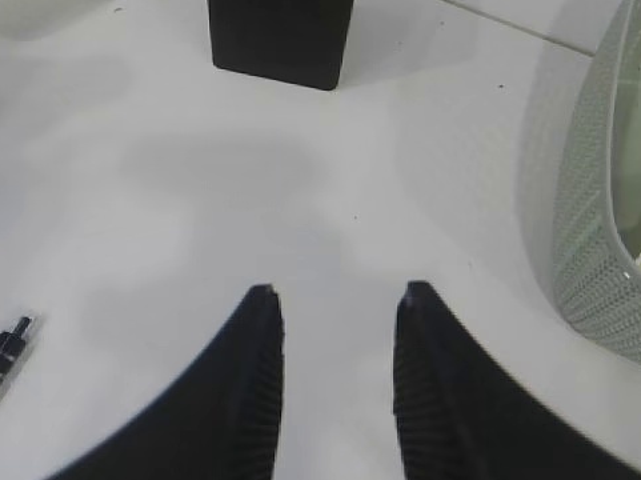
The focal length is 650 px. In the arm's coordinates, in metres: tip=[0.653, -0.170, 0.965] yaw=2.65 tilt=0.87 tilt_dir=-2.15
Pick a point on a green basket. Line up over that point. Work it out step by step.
Green basket: at (605, 218)
Spot straight below the gripper: (284, 403)
Gap right in the picture ≈ 0.117 m
Gap up in the picture ≈ 0.058 m
Picture right, in the arm's axes = (cos(yaw), sin(yaw)) = (cos(2.65), sin(2.65)) = (-0.882, 0.472)
Picture up, in the arm's axes = (-sin(yaw), cos(yaw)) = (-0.472, -0.882)
Move = gap right × picture right + gap up × picture up = 0.117 × (-0.882, 0.472) + 0.058 × (-0.472, -0.882) = (-0.131, 0.004) m
New position = tip + move = (0.653, -0.170) + (-0.131, 0.004) = (0.522, -0.166) m
Length of the move = √((-0.131)² + 0.004²) = 0.131 m
Lined up before moving (within 0.02 m)? 0.131 ≥ 0.02, so no
